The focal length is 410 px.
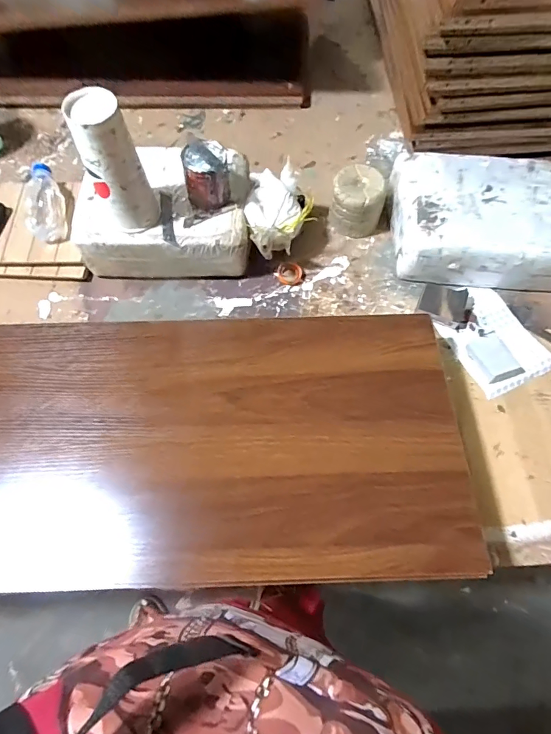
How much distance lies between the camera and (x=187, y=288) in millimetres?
708

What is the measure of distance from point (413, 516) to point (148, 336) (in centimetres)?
40.0

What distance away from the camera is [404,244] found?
0.670m

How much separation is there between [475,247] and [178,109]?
2.228 feet

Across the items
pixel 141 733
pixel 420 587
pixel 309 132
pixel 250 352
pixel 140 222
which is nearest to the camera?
pixel 141 733

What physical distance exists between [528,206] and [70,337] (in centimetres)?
71.3

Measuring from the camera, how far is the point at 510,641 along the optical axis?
4.008 ft

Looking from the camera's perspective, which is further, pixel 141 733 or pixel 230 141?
pixel 230 141

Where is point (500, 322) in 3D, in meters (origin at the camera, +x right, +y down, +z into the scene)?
(0.368, -0.072, 0.671)

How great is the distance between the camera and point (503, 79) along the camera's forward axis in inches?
25.79

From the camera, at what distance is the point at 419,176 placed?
0.667 meters

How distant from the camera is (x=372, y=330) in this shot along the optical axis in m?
0.550

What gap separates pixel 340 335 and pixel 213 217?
276 millimetres

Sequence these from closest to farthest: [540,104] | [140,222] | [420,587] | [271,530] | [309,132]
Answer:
[271,530] < [140,222] < [540,104] < [309,132] < [420,587]

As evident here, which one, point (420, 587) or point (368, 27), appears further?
point (420, 587)

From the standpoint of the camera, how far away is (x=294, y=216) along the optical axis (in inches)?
25.64

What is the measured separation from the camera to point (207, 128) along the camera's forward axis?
2.787 feet

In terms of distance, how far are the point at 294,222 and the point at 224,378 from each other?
28.8cm

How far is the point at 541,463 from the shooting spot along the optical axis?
1.861 feet

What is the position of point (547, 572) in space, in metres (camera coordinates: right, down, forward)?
(0.836, 0.632, 1.262)

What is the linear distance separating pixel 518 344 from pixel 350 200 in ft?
1.161

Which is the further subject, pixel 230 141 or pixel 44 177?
pixel 230 141

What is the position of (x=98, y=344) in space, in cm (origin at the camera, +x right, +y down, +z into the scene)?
(-24.0, -3.1, 55.6)
